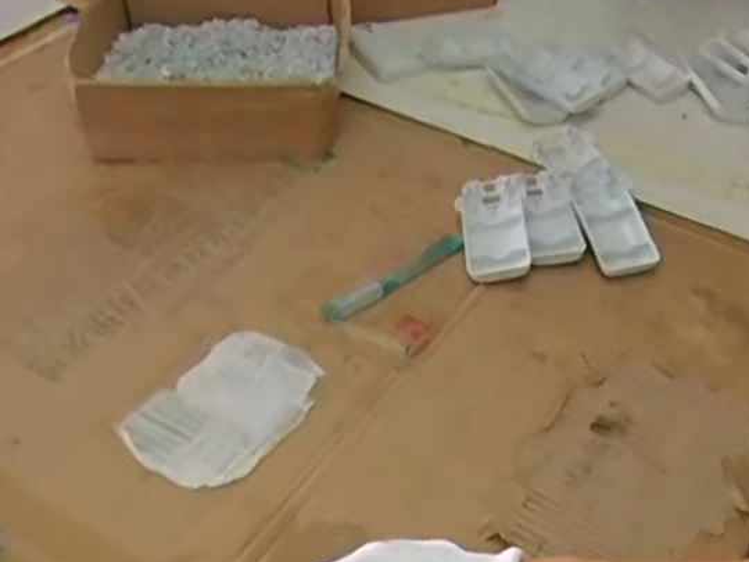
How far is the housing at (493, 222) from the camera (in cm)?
68.7
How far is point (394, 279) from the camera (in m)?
0.644
